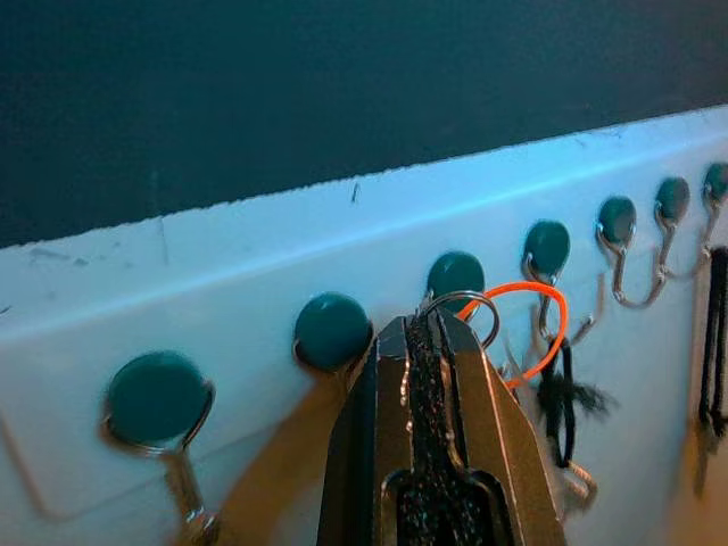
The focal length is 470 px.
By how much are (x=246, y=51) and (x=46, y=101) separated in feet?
0.126

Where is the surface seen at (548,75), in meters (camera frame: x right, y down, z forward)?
(0.057, -0.062, 0.145)

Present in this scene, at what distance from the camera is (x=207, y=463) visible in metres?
0.103

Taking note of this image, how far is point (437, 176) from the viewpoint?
0.125 metres

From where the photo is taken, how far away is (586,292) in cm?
17.0

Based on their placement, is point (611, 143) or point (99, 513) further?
point (611, 143)

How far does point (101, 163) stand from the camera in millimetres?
86

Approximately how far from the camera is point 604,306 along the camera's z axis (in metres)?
0.178

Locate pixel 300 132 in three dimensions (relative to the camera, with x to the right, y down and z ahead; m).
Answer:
(-0.015, -0.032, 0.105)

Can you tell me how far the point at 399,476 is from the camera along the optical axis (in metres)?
0.065

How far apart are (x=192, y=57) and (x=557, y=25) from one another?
114 mm

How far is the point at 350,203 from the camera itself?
0.112 meters

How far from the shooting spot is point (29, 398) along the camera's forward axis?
83mm

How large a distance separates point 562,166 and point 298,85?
93mm

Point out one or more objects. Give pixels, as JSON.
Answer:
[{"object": "orange band", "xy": [535, 324]}]

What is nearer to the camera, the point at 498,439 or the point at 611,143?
the point at 498,439

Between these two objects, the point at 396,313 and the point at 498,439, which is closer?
the point at 498,439

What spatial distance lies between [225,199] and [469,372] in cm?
6.0
